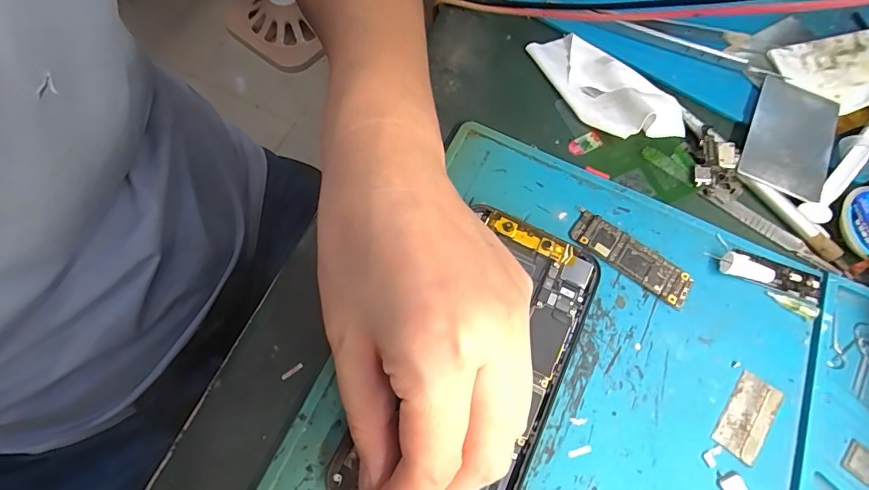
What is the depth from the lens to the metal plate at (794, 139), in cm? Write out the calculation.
Opposite edges: (806, 90), (776, 189)
Real size parallel to the image plane ≈ 5.9 cm
Size in pixels = sqrt((806 - 776)^2 + (189 - 90)^2) = 103 px
Focal length ≈ 440 px
Depth = focal length * real size / size in pixels = 440 * 5.9 / 103 = 25.2 cm
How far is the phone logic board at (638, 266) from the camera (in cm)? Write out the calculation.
Opposite edges: (576, 220), (687, 295)
Real size parallel to the image plane ≈ 6.9 cm
Size in pixels = sqrt((687 - 576)^2 + (295 - 220)^2) = 134 px
Depth = focal length * real size / size in pixels = 440 * 6.9 / 134 = 22.7 cm
